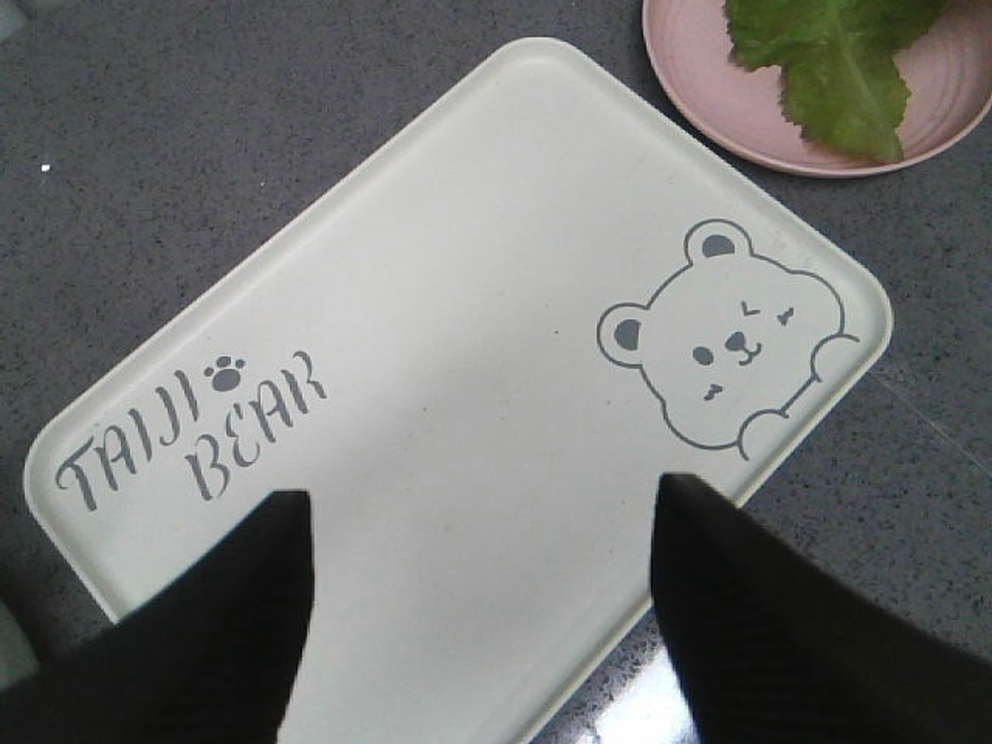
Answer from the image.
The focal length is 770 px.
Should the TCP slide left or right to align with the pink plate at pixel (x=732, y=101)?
right

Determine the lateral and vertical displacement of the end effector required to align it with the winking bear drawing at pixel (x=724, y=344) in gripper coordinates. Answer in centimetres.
right by 12.9 centimetres / down by 7.4 centimetres

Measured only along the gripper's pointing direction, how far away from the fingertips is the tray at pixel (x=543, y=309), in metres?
0.277 metres

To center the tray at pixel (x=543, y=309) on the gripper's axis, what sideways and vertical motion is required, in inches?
right by 1.5 inches / down by 2.4 inches

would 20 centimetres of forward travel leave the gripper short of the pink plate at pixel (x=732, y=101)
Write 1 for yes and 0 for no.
1

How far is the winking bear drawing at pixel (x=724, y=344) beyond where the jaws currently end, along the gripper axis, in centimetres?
25.7 centimetres

